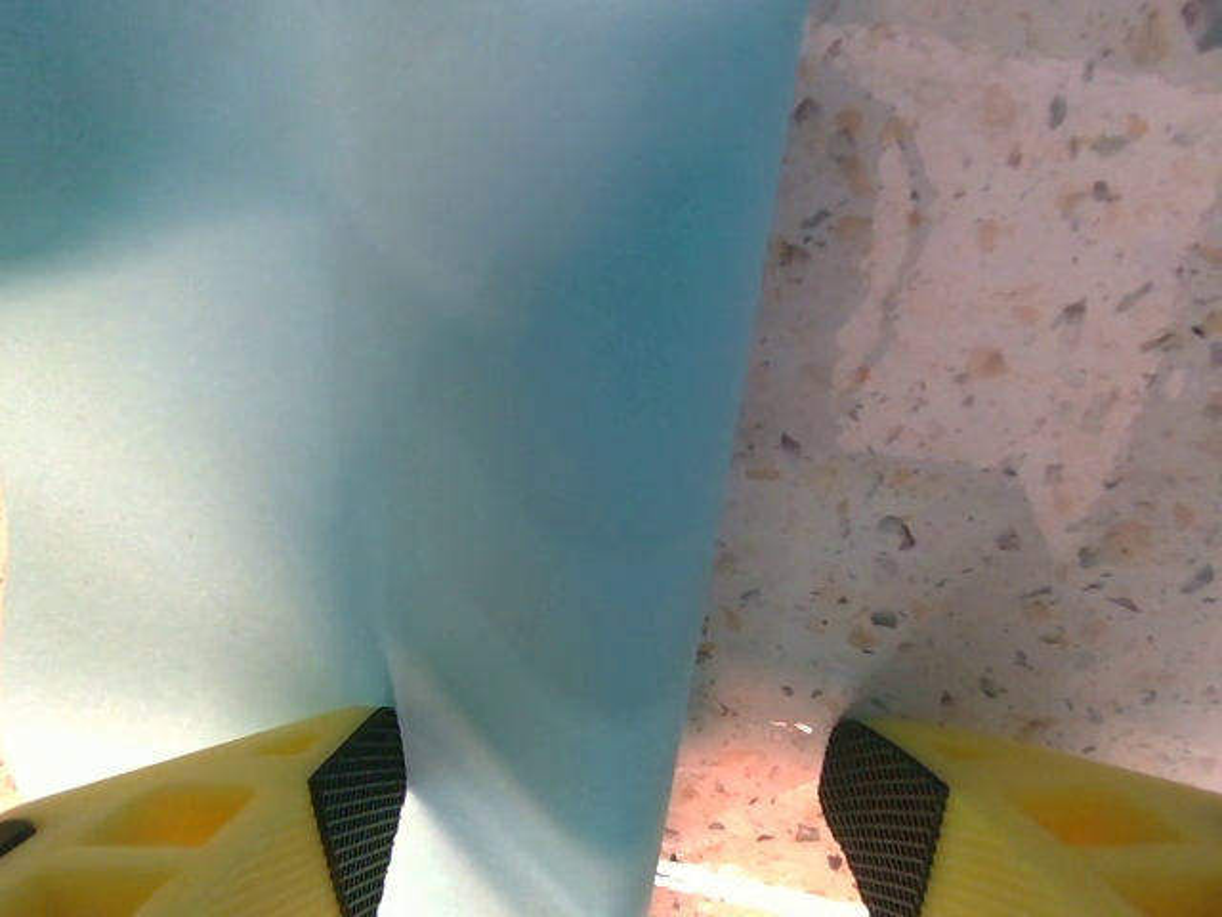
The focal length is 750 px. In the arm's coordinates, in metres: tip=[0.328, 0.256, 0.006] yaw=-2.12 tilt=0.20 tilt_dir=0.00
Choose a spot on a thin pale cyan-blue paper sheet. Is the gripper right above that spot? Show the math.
Thin pale cyan-blue paper sheet: at (379, 281)
Going straight down, the gripper lands at: (624, 743)
Gap right in the image: about -0.024 m
Gap up in the image: about 0.056 m
Image right, in the arm's axes = (cos(yaw), sin(yaw)) = (cos(-2.12), sin(-2.12)) = (-0.522, -0.853)
Image up, in the arm's axes = (-sin(yaw), cos(yaw)) = (0.853, -0.522)
Move = gap right * image right + gap up * image up = -0.024 * (-0.522, -0.853) + 0.056 * (0.853, -0.522) = (0.060, -0.009) m
Target = tip + move = (0.328, 0.256) + (0.060, -0.009) = (0.388, 0.247) m
Length of the move = sqrt(0.060^2 + (-0.009)^2) = 0.061 m
Lined up (within 0.02 m)? 0.061 >= 0.02, so no
